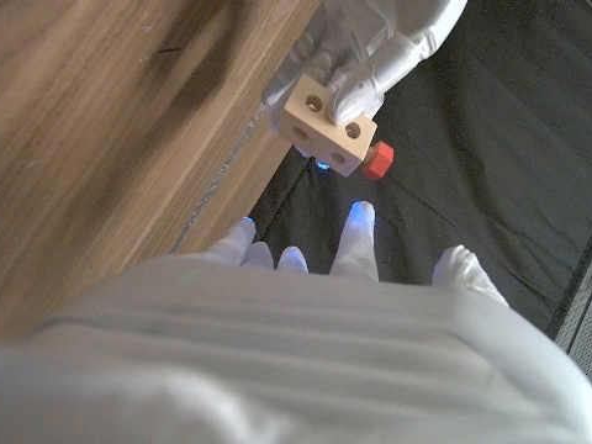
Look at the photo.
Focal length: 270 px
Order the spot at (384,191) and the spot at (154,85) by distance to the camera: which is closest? spot at (154,85)
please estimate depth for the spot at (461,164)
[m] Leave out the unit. 0.689
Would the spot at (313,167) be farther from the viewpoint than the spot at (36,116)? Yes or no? Yes.
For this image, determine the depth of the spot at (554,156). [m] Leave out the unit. 0.690
